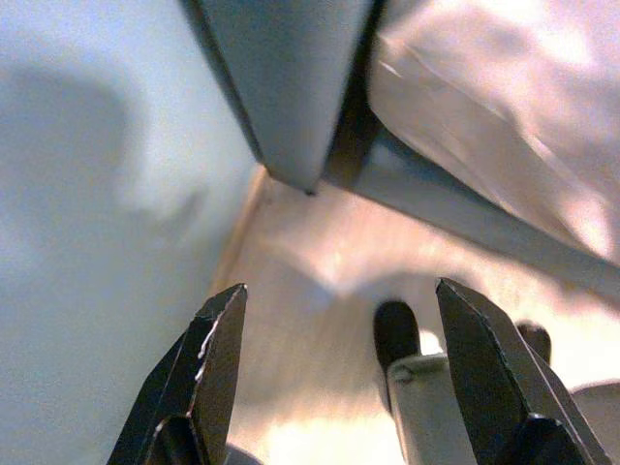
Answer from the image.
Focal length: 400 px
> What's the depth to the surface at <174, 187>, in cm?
Around 34.3 cm.
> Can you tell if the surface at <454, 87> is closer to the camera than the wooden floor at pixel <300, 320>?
yes
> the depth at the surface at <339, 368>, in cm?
About 64.2 cm from the camera.
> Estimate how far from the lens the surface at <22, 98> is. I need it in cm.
Looks like 16.6 cm.
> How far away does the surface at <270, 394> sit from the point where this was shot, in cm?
The surface at <270, 394> sits about 64.3 cm away.
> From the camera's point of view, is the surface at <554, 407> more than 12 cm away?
no
